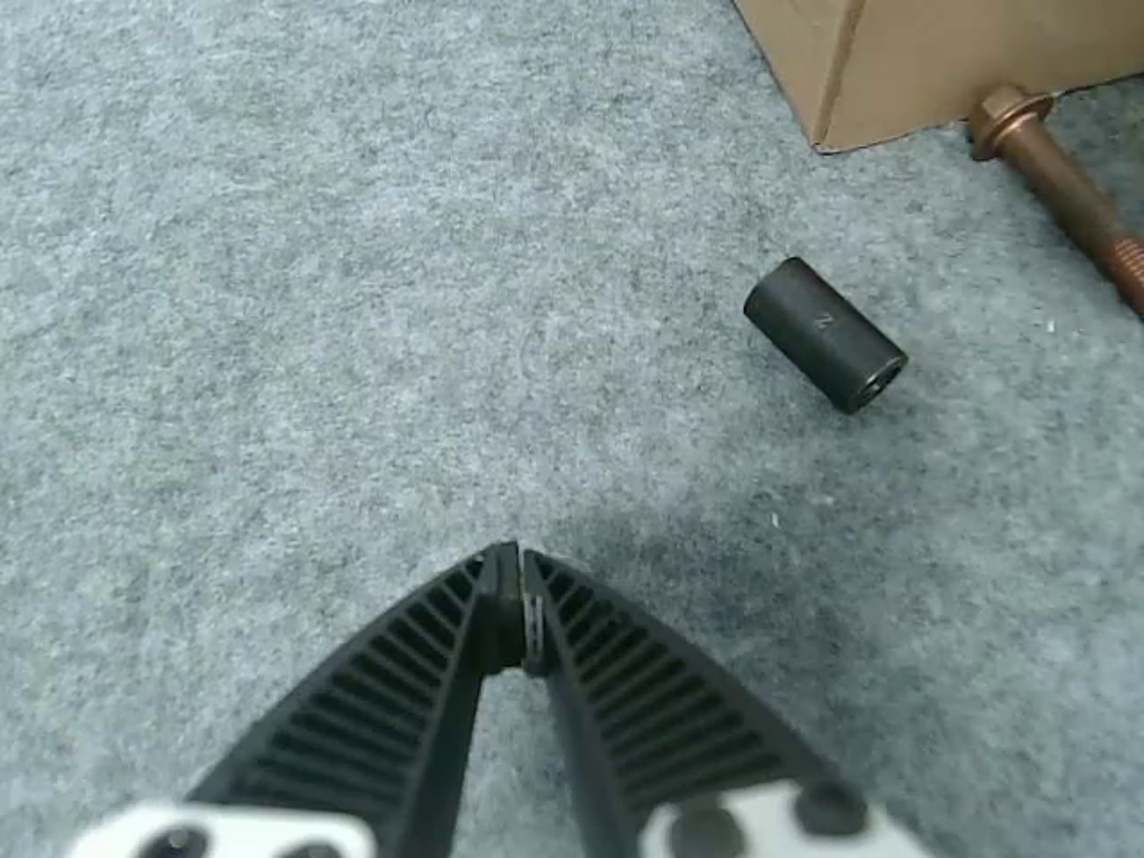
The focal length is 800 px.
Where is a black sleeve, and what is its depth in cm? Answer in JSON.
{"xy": [826, 336], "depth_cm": 17.4}
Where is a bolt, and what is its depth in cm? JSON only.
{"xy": [1066, 186], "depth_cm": 19.3}
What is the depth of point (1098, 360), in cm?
18.5
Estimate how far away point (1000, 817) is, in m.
0.15
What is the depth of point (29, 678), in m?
0.17
